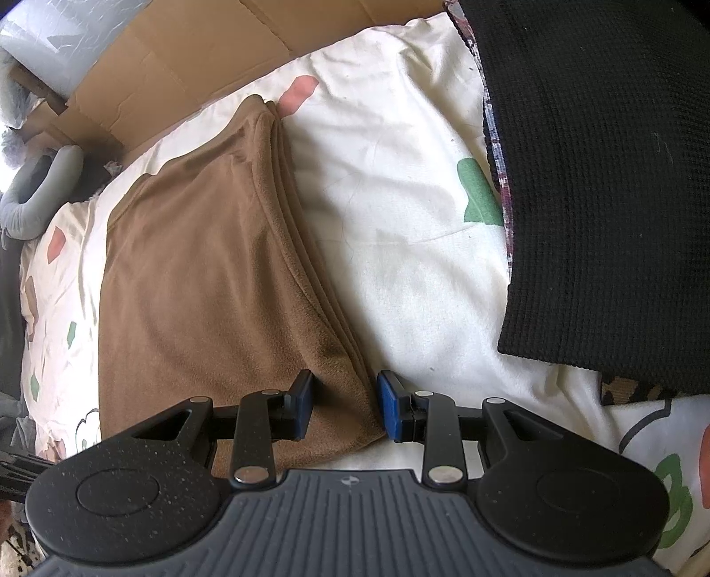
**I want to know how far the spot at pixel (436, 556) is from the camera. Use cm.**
3.6cm

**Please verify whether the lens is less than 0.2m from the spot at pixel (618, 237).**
Yes

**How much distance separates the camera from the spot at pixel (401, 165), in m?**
0.200m

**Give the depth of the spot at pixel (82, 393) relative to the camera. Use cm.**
29.4cm

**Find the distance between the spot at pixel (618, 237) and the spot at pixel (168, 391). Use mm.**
252mm

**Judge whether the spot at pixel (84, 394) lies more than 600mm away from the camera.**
No

